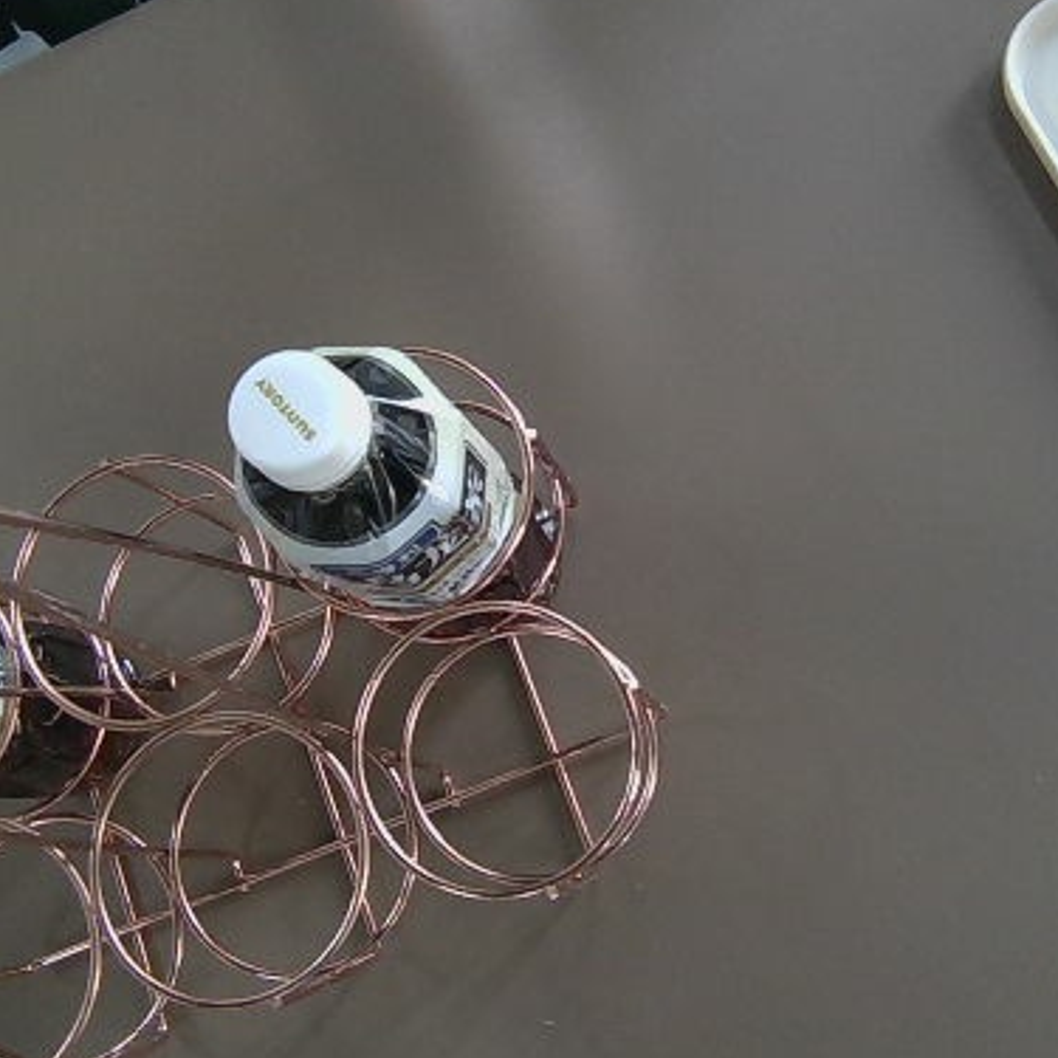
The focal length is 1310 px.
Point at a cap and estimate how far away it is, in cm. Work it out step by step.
Pixel: (303, 418)
Edges: (242, 375), (357, 466)
Size in pixels = sqrt((357 - 242)**2 + (466 - 375)**2) = 147 px
Actual size ~ 3.3 cm
Depth = focal length * actual size / size in pixels = 1310 * 3.3 / 147 = 29.4 cm
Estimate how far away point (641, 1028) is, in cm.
47.2
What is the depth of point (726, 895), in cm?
47.7
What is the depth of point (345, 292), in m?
0.542
